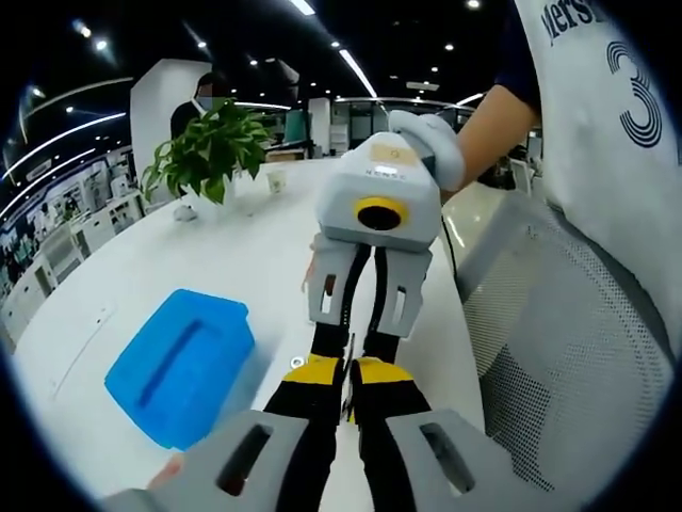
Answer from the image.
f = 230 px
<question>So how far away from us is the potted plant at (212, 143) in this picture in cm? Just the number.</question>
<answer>41.4</answer>
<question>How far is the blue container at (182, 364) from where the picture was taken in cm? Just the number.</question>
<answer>18.7</answer>
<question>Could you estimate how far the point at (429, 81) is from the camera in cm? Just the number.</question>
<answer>381.4</answer>
